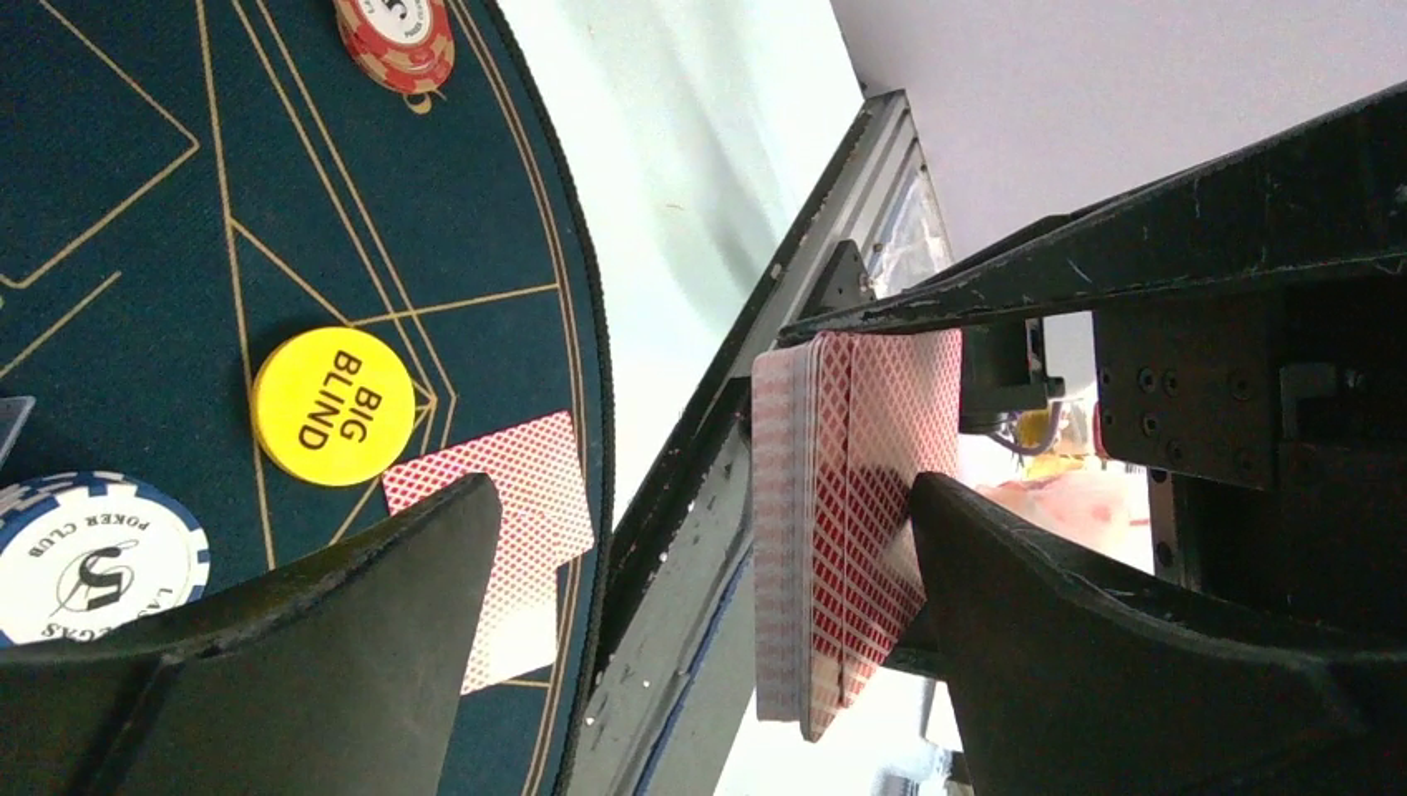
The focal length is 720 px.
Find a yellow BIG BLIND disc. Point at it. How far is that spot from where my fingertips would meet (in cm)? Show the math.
Where the fingertips would meet: pixel (696, 484), depth ≈ 14.9 cm
Yellow BIG BLIND disc: pixel (334, 393), depth ≈ 22.3 cm
Forward = object depth − fingertip depth = 22.3 − 14.9 = 7.4 cm
Right of the fingertips ≈ -11.5 cm
Down from the fingertips ≈ -2.0 cm
Total distance = √(forward² + right² + down²) = √(7.4² + (-11.5)² + (-2.0)²) = 13.8 cm
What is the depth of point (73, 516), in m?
0.15
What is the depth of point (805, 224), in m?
0.51
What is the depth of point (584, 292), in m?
0.32
